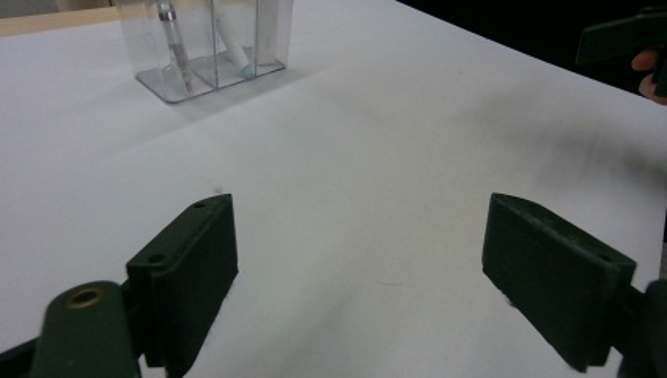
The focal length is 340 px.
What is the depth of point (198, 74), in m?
0.266
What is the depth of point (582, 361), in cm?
6.6
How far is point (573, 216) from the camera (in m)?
0.248
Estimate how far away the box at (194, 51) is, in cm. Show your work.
Actual size ≈ 13.2 cm
Edges: (128, 51), (287, 51)
Size in pixels = 287 - 128 = 159 px
Depth = focal length · actual size / size in pixels = 340 · 13.2 / 159 = 28.2 cm
